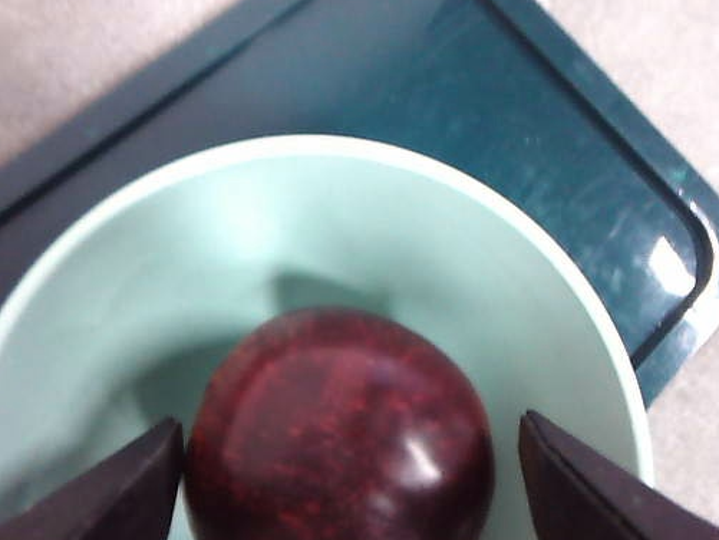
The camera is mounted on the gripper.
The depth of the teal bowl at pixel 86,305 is 12.5 cm.
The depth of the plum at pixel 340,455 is 10.2 cm.
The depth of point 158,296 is 14.4 cm.
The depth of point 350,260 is 16.2 cm.
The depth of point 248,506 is 10.3 cm.
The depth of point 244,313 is 16.7 cm.
